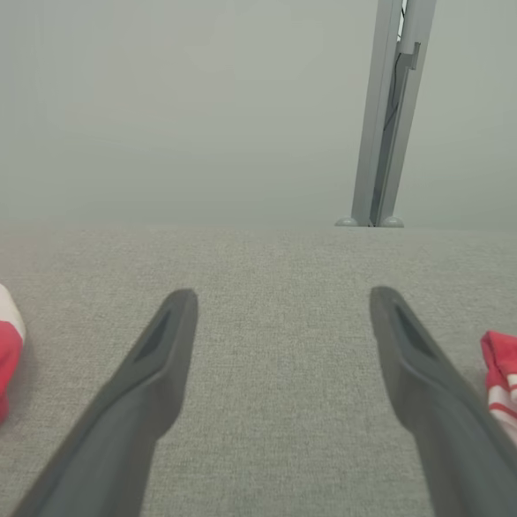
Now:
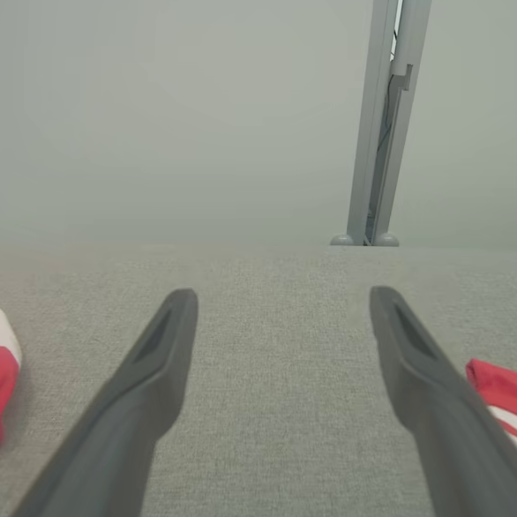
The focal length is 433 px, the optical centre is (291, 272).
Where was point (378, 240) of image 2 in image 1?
[383, 222]
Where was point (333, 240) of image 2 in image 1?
[338, 222]
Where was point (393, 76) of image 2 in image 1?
[401, 55]
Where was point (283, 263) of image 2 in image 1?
[289, 242]
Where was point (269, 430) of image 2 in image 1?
[276, 405]
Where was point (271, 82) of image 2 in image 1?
[275, 60]
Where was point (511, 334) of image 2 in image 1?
out of view
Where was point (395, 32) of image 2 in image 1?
[403, 10]
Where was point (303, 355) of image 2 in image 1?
[310, 333]
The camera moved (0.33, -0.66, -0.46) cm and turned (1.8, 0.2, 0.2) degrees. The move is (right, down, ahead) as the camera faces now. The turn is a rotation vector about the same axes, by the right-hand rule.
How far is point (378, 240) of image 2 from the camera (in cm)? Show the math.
In image 1: (383, 222)
Lens distortion: small
With the camera's turn undone = (383, 222) rotated by (-1.8, -0.2, -0.2) degrees = (381, 235)
Shift in y = 235 − 240 = -5 px, too small to triangulate
Depth ≈ 73.4 cm
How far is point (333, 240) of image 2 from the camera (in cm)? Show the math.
In image 1: (338, 222)
Lens distortion: small
With the camera's turn undone = (338, 222) rotated by (-1.8, -0.2, -0.2) degrees = (336, 236)
Shift in y = 236 − 240 = -4 px, too small to triangulate
Depth ≈ 72.1 cm
